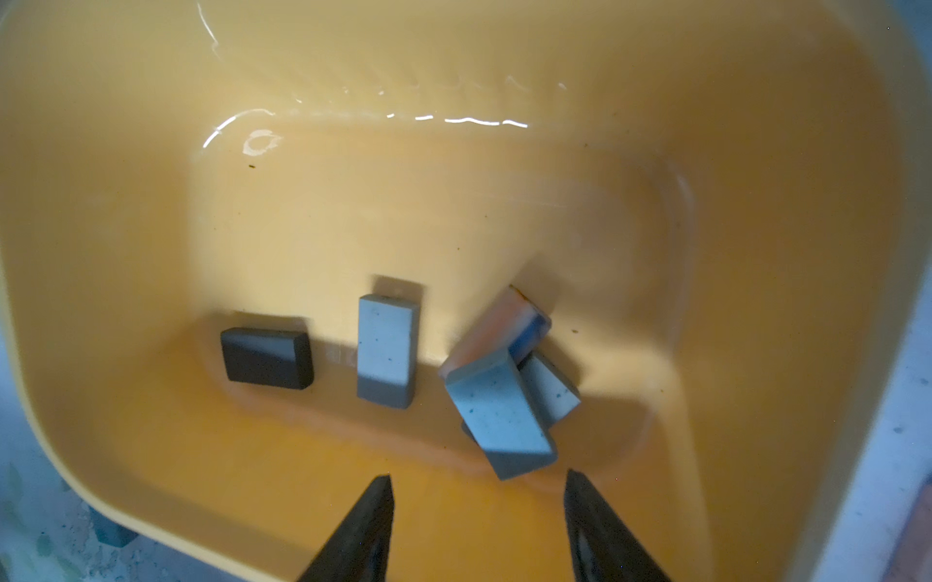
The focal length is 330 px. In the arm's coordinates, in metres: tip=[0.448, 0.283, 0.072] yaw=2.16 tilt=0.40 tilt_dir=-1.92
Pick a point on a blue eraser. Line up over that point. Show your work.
Blue eraser: at (386, 360)
Spot straight below the gripper: (488, 439)
Error right in the image ≈ -0.046 m
Error up in the image ≈ 0.020 m
Image right, in the arm's axes = (cos(yaw), sin(yaw)) = (cos(2.16), sin(2.16)) = (-0.556, 0.831)
Image up, in the arm's axes = (-sin(yaw), cos(yaw)) = (-0.831, -0.556)
Move = error right * image right + error up * image up = -0.046 * (-0.556, 0.831) + 0.020 * (-0.831, -0.556) = (0.009, -0.049) m
Goal = tip + move = (0.448, 0.283) + (0.009, -0.049) = (0.457, 0.234) m
Distance to move = sqrt(0.009^2 + (-0.049)^2) = 0.050 m
Already lined up (within 0.02 m)? 0.050 >= 0.02, so no
